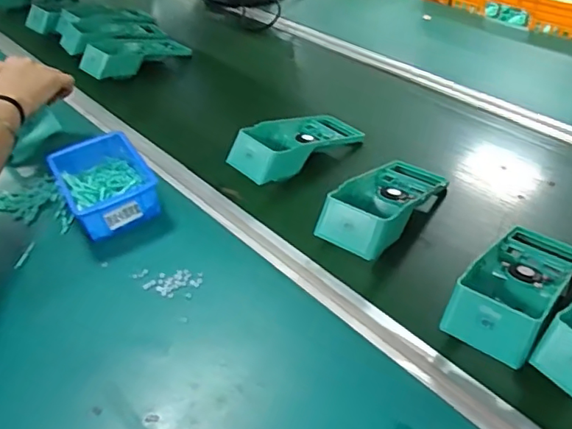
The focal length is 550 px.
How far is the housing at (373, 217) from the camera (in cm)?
65.5
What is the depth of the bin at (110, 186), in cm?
68.7
